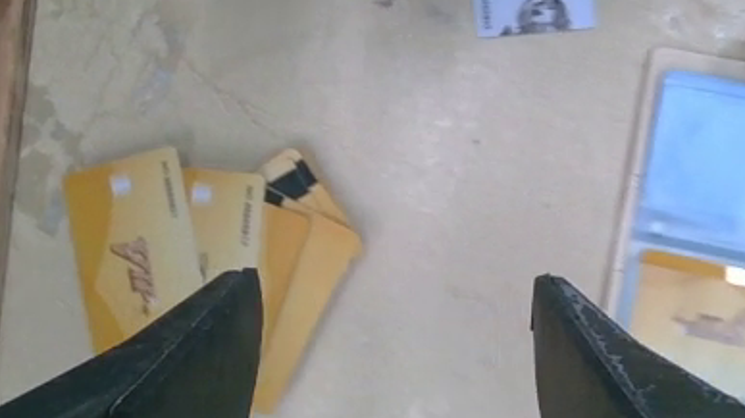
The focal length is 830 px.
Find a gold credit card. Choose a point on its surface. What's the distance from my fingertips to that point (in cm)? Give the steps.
Where the fingertips would meet: pixel (391, 291), depth ≈ 14.8 cm
Gold credit card: pixel (222, 191), depth ≈ 35.2 cm
Ahead = object depth - fingertip depth = 35.2 - 14.8 = 20.4 cm
Right of the fingertips ≈ -8.3 cm
Down from the fingertips ≈ -0.9 cm
Distance = √(ahead² + right² + down²) = √(20.4² + (-8.3)² + (-0.9)²) = 22.0 cm
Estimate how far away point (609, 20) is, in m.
0.372
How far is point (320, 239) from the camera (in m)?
0.350
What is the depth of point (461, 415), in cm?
36.2
